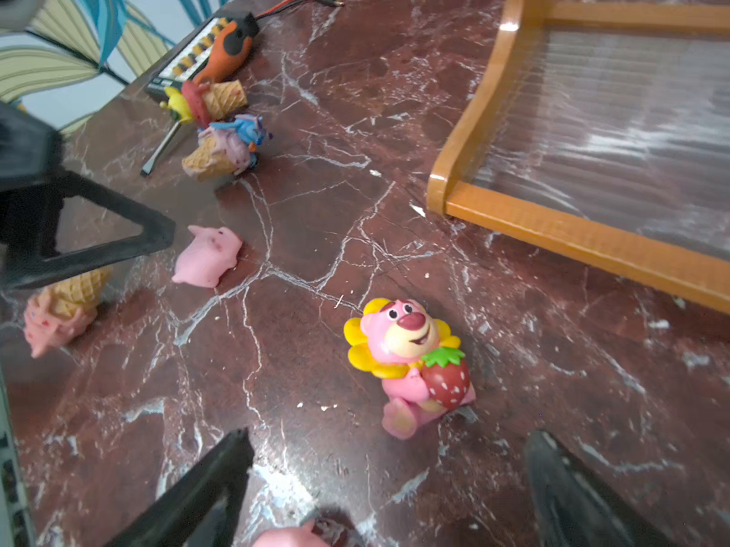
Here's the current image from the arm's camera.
If a depth map placed the piglet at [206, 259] at the distance where the strawberry-topped toy really is, would the mapped distance for the piglet be too low or too high?
[A] too low [B] too high
[A]
Seen from the camera, is the motion left or right when the hand shifts sideways from where the piglet is to where the strawberry-topped toy is?
[A] left [B] right
[B]
Scanning the image left to right, which of the strawberry-topped toy or the piglet would the arm reach last?
[A] the piglet [B] the strawberry-topped toy
[B]
When rendering a z-buffer whose values increase with distance from the camera, which has the smaller value, the piglet or the strawberry-topped toy?
[A] the strawberry-topped toy [B] the piglet
[A]
If a loop walks image rows from top to bottom, which of the strawberry-topped toy or the piglet does it hit first?
[A] the piglet [B] the strawberry-topped toy
[A]
If the picture were flipped upside down, would the piglet be above the strawberry-topped toy?
[A] no [B] yes
[A]
